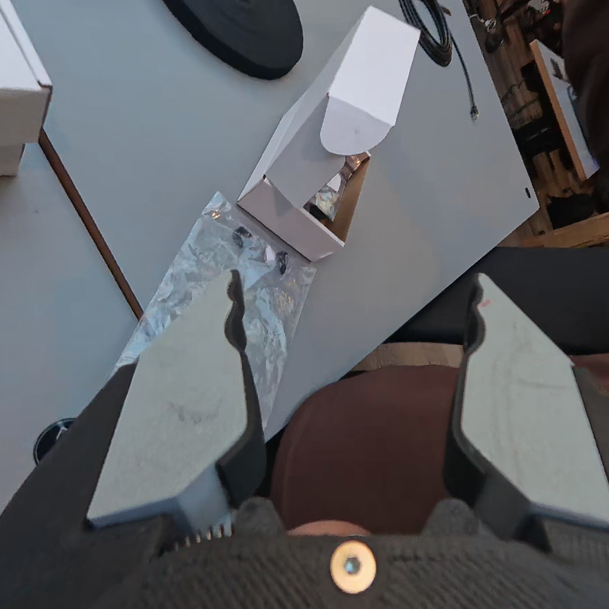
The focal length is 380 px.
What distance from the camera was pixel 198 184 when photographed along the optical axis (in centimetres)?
36.8

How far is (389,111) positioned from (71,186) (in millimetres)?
240

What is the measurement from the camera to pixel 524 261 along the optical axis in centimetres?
68.1

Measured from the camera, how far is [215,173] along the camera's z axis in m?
0.382

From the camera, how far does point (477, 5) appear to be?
3.762 m

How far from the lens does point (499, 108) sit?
105.1 centimetres

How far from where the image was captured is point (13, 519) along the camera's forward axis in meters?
0.066

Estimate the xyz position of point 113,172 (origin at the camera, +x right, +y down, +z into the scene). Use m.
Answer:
(-0.146, -0.105, 0.324)

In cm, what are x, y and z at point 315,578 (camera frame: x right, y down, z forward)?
(0.2, 3.6, 4.9)

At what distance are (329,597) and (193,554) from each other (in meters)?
0.019

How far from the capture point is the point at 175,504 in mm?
64

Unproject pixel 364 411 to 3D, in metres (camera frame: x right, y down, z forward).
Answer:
(0.055, 0.091, 0.315)

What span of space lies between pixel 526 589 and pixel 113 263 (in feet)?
1.056

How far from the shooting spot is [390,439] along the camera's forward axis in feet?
0.907

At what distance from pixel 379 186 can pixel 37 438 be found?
48.5cm

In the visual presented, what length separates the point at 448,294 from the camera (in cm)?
60.5
